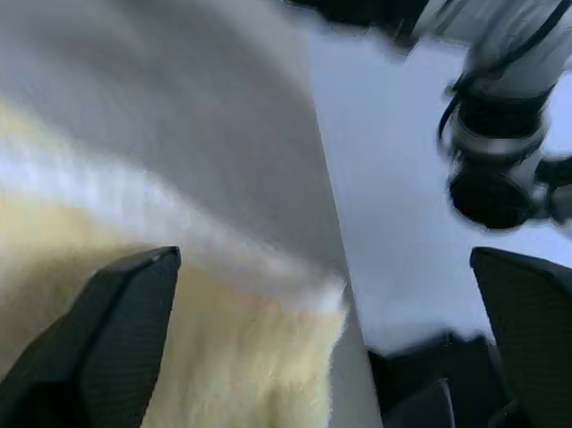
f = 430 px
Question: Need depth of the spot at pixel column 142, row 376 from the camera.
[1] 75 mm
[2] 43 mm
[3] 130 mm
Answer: [1] 75 mm

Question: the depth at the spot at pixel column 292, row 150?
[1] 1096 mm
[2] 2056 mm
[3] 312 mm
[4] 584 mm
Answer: [3] 312 mm

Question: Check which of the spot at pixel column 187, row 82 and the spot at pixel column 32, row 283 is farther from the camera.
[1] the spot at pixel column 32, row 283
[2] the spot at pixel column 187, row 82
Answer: [2] the spot at pixel column 187, row 82

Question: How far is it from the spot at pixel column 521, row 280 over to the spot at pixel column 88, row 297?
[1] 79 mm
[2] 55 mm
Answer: [1] 79 mm

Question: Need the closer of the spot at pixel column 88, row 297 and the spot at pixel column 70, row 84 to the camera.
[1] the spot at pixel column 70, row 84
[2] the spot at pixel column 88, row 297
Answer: [2] the spot at pixel column 88, row 297

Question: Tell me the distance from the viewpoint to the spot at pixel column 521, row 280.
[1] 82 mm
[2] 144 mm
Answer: [1] 82 mm

